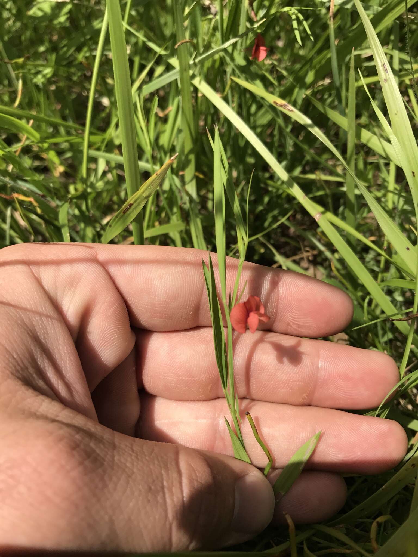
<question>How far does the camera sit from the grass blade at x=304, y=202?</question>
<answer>18.4 centimetres</answer>
